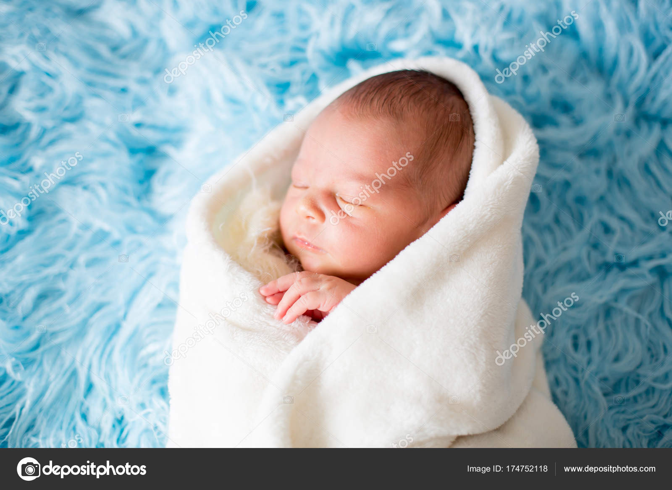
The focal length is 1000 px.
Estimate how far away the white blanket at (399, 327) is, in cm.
56.5
